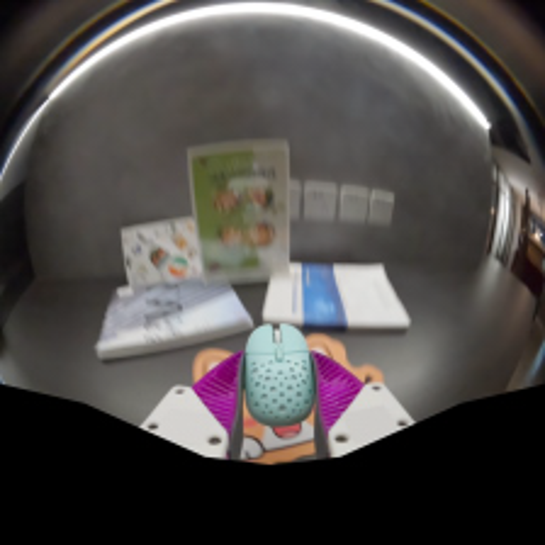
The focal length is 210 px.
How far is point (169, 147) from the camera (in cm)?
41.1
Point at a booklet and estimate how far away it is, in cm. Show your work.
Location: (239, 190)
Opposite edges: (195, 211), (288, 211)
Span in the image = 288 − 195 = 93 px
True span ≈ 20.4 cm
Depth = focal length × true span ÷ span in the image = 210 × 20.4 ÷ 93 = 46.1 cm
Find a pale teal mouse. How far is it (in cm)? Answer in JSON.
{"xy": [276, 395], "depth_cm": 10.7}
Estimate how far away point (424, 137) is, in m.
0.461
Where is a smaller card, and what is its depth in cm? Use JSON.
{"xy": [156, 251], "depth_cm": 48.2}
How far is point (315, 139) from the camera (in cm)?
45.8
